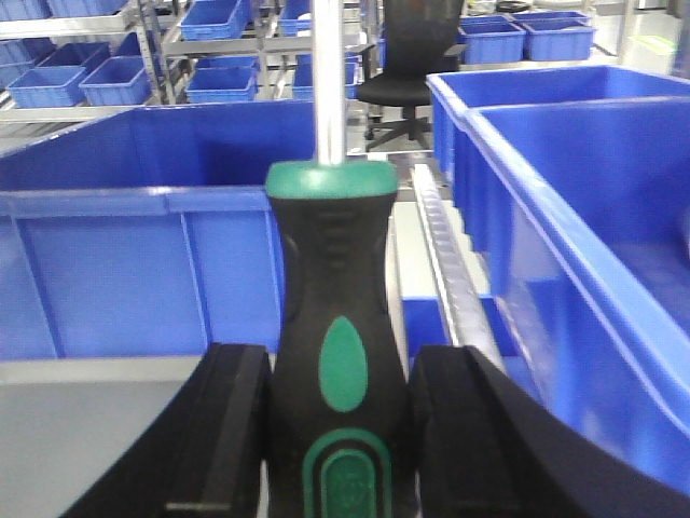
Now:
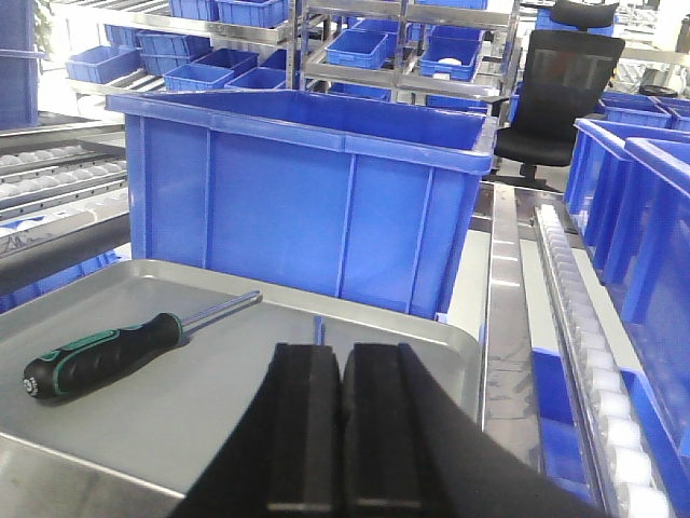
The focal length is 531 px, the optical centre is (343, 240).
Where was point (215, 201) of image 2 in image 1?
[46, 286]
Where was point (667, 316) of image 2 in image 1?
[523, 295]
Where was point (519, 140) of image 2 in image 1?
[392, 86]
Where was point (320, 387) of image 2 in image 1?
on the gripper
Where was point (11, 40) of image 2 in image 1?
out of view
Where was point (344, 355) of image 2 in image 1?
hidden
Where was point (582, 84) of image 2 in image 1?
[443, 14]
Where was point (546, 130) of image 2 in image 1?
[416, 69]
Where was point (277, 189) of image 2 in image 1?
[111, 260]
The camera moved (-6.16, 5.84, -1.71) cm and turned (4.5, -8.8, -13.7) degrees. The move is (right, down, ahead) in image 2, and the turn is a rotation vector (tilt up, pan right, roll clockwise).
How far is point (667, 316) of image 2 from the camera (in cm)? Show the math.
Same point in image 1: (523, 295)
Lens distortion: small
With the camera's turn undone = (523, 295) rotated by (-4.5, 8.8, 13.7) degrees = (597, 397)
Parallax in y = 397 - 316 = 81 px
Pixels from centre = 397 - 240 = 157 px
Depth = (focal length * move down - pixels from centre * move ahead) / parallax = (531 * 5.84 - 157 * (-1.71)) / 81 = (3101.04 - (-268.47)) / 81 = 3369.51 / 81 = 41.6 cm
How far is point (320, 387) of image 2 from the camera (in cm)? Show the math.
Same point in image 1: it moves with the camera, so can't triangulate
Estimated depth ≈ 9.5 cm
